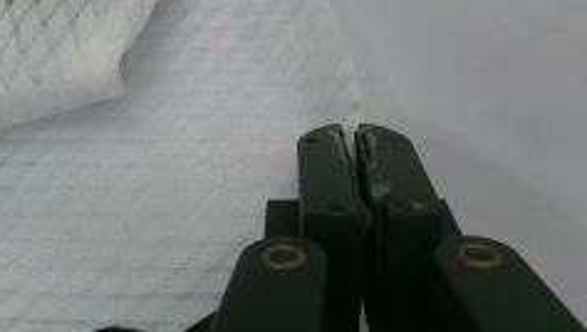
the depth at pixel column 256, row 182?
11.5 cm
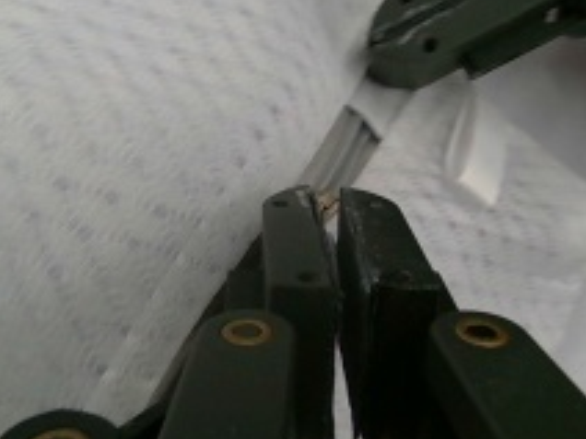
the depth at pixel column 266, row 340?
6.8 cm
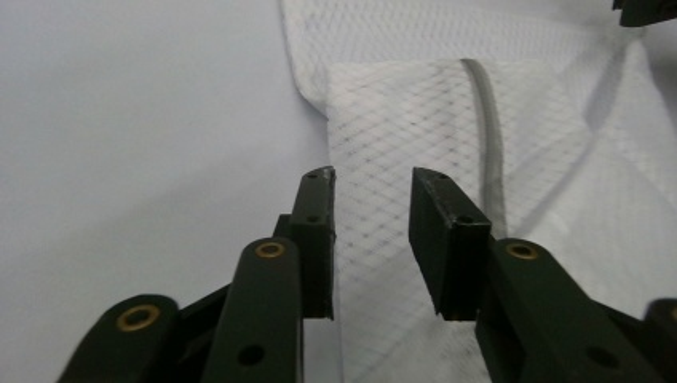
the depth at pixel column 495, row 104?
19.7 cm
